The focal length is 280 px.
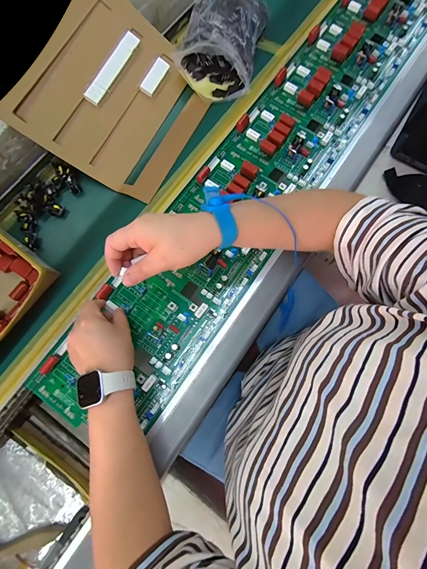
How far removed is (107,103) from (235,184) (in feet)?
0.822

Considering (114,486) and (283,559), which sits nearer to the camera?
(283,559)

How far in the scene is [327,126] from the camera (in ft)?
1.559

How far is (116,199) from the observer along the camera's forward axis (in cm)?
44.9

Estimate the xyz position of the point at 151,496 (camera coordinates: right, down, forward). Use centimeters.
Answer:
(-6.6, 22.6, 29.5)

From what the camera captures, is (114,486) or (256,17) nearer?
(114,486)

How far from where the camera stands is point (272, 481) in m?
0.233

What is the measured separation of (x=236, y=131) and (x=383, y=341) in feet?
1.318

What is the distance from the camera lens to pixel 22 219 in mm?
426

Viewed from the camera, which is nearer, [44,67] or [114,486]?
[114,486]

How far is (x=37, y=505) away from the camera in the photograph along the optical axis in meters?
0.413

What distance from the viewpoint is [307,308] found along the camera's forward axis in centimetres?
56.5

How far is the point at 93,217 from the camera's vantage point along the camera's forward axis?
444 mm

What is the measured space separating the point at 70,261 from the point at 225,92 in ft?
1.259

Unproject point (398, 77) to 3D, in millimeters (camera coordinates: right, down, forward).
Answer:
(338, -378, 505)

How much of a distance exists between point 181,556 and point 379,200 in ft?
1.387

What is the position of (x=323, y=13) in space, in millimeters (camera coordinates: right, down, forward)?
(205, -503, 515)

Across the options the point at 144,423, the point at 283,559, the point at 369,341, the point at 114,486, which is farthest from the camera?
the point at 144,423

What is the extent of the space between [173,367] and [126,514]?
162mm

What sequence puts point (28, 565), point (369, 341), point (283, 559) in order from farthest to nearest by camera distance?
1. point (28, 565)
2. point (369, 341)
3. point (283, 559)

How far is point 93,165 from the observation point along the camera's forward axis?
44.0 cm

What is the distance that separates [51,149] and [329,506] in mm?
536

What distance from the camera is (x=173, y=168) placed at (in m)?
0.458
